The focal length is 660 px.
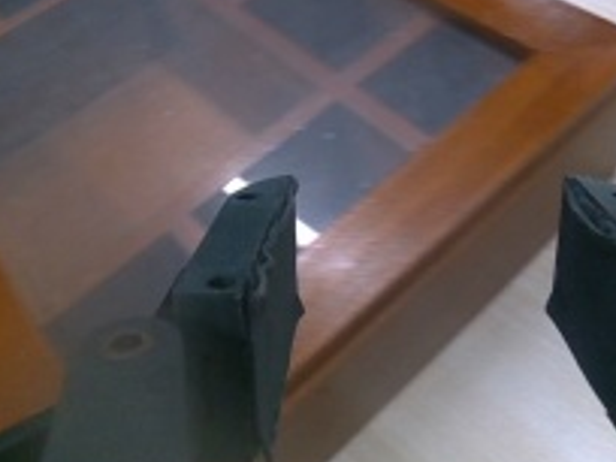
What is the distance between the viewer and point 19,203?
0.206m

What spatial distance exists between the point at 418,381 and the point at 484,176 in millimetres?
72

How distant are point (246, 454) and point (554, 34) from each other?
16.3 centimetres

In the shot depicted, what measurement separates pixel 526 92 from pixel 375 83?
0.047 m

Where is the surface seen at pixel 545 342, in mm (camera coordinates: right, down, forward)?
(75, 35, 202)

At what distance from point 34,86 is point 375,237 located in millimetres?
142

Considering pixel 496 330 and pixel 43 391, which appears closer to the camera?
pixel 43 391

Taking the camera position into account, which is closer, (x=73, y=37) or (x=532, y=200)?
(x=532, y=200)

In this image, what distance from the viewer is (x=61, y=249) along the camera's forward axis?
0.194m

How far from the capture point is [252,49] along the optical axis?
225mm

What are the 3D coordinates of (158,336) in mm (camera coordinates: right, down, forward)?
(-15, 11, 71)

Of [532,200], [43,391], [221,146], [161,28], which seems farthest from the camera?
[161,28]

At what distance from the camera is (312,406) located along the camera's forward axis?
6.46 inches

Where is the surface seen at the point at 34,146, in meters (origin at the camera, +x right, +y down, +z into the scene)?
(-0.087, -0.028, 0.219)

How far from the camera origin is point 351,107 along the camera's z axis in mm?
201

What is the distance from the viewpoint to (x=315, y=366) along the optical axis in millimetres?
156

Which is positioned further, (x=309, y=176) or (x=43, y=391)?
(x=309, y=176)

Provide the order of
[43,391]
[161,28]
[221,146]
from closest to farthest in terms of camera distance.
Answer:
[43,391], [221,146], [161,28]

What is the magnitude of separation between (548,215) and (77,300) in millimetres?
140

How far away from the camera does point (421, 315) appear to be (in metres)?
0.178

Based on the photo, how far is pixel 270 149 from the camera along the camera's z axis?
0.199 meters

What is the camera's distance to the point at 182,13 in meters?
0.244

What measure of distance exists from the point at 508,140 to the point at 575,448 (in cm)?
9.0
